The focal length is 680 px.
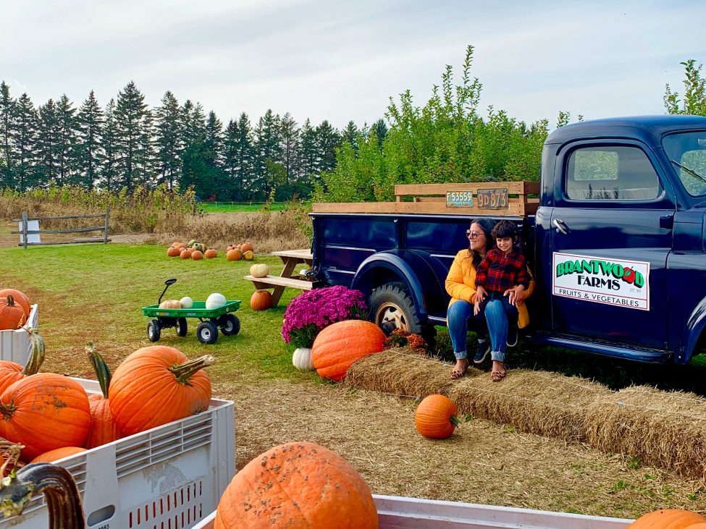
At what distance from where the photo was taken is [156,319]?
796 cm

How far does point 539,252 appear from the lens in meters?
5.38

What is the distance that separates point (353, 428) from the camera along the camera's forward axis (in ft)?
16.1

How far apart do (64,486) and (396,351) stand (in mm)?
4678

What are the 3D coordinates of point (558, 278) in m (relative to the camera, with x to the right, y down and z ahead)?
(1.58, 0.11, 5.21)

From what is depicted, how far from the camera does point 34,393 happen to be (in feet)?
9.13

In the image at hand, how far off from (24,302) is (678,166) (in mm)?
5238

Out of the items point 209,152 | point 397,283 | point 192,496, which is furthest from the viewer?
point 209,152

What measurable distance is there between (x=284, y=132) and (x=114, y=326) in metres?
70.0

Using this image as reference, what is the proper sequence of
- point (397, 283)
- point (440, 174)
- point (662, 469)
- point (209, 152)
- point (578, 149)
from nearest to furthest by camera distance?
point (662, 469), point (578, 149), point (397, 283), point (440, 174), point (209, 152)

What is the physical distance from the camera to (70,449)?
266cm

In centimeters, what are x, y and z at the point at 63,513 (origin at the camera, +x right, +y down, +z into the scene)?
(-62, 53, 145)

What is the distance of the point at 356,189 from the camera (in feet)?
36.1

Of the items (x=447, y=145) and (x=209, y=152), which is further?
(x=209, y=152)

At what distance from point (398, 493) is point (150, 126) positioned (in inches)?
2787

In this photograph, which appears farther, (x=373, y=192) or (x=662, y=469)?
(x=373, y=192)

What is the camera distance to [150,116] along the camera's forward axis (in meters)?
69.8

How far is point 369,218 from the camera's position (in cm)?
681

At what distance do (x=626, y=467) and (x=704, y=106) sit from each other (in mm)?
5928

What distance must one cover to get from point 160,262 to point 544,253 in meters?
13.2

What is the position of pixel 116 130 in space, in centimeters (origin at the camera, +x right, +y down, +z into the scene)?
(-2386, -1354, 6851)

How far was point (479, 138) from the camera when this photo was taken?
381 inches

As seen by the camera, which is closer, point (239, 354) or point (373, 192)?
point (239, 354)
